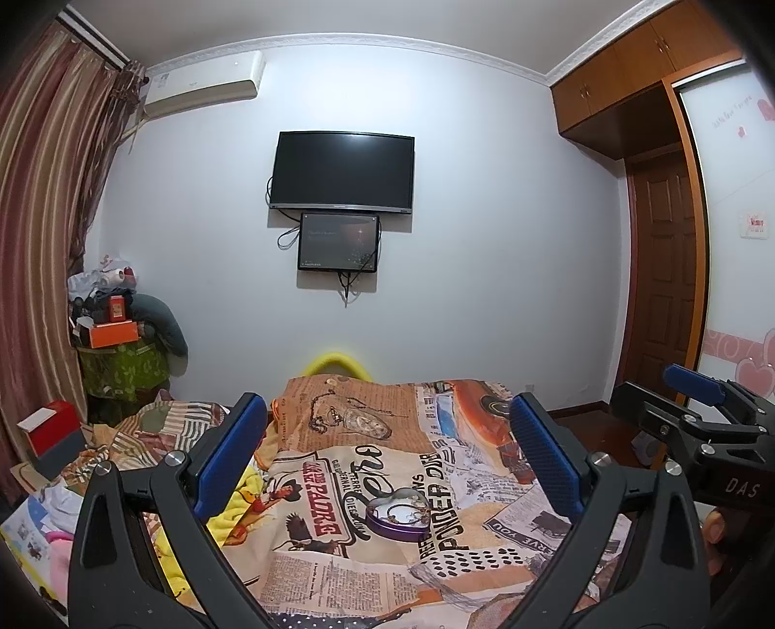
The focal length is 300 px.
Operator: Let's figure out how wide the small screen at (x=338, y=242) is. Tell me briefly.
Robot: The small screen at (x=338, y=242): about 0.39 meters.
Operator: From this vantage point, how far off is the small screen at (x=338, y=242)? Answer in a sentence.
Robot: The depth is 1.42 meters.
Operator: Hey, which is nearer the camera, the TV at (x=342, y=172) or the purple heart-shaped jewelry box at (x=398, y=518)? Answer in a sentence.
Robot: The nearer one is the purple heart-shaped jewelry box.
